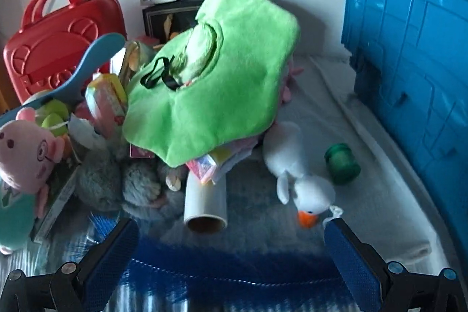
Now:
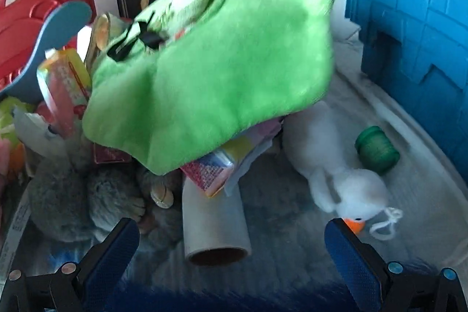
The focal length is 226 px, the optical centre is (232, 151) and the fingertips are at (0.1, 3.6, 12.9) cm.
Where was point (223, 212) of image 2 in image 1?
[212, 195]
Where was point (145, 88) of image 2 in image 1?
[167, 113]
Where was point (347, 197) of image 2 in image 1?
[301, 195]
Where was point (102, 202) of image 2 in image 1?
[132, 183]
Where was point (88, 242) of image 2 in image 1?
[116, 212]
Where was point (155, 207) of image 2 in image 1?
[167, 190]
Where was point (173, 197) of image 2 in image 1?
[181, 184]
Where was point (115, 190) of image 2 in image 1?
[142, 176]
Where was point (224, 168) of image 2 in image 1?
[211, 166]
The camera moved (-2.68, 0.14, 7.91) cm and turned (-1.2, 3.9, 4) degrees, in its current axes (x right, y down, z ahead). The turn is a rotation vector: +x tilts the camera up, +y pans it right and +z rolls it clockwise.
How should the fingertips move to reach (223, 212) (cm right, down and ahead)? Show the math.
Same point in image 1: (212, 195)
Lens distortion: small
Corrected for the turn = (212, 195) rotated by (1.2, -3.9, -4) degrees = (199, 192)
Disparity in x = 199 − 223 = -24 px
Pixels from centre = 199 − 232 = -33 px
Depth = (focal length × move right − pixels from centre × move ahead) / disparity = (226 × (-2.68) − (-33) × 7.91) / (-24) = (-605.68 − (-261.03)) / (-24) = -344.65 / (-24) = 14.4 cm
Right of the camera = (x − centre x) × depth / focal length = (223 − 232) × 14.4 / 226 = -0.6 cm
Down from the camera = (y − centre y) × depth / focal length = (212 − 151) × 14.4 / 226 = 3.9 cm
From the fingertips = (right, down, depth) − fingertips = (-0.6, 3.9, 14.4) − (0.1, 3.6, 12.9) = (-0.7, 0.3, 1.5) cm
Would closing now pinch that exact spot? maybe
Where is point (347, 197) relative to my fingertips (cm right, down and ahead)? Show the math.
Same point in image 1: (301, 195)
Lens distortion: too large to triangulate
Depth ≈ 15.2 cm
Right of the camera ≈ 8.6 cm
Down from the camera ≈ 3.5 cm
From the fingertips = (right, down, depth) − fingertips = (8.6, 3.5, 15.2) − (0.1, 3.6, 12.9) = (8.5, -0.1, 2.3) cm
Would closing now pinch that exact spot? no
